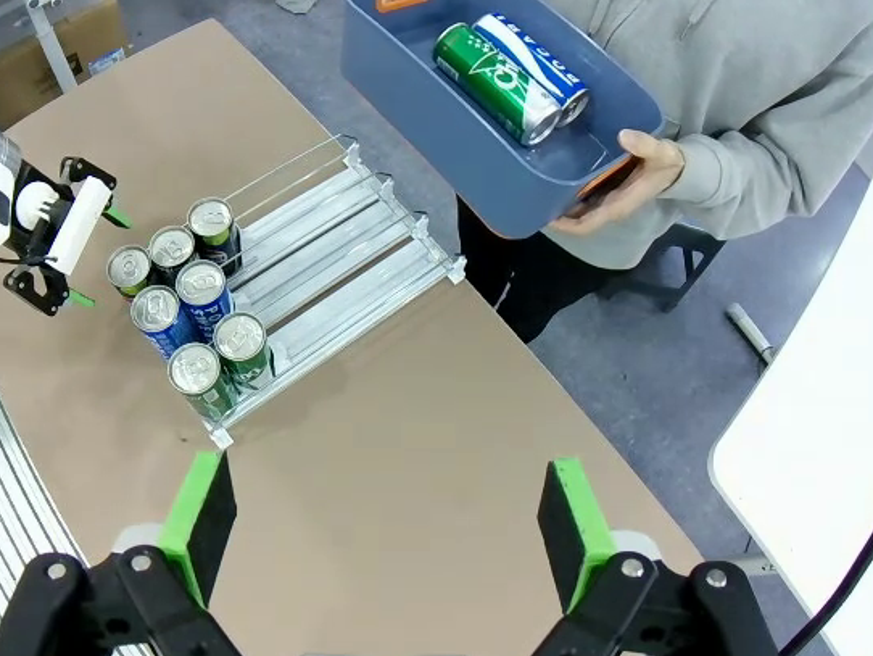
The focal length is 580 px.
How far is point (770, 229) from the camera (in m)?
2.018
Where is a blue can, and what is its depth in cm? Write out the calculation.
Location: (202, 284)
Edge pixels: (187, 311), (227, 286)
Apparent size = √((227 − 187)² + (311 − 286)²) = 47 px
Physical size ≈ 4.8 cm
Depth = focal length × physical size ÷ apparent size = 580 × 4.8 ÷ 47 = 59.2 cm
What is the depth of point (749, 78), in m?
0.451
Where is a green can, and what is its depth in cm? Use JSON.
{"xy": [480, 68], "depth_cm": 51.0}
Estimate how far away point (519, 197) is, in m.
0.461
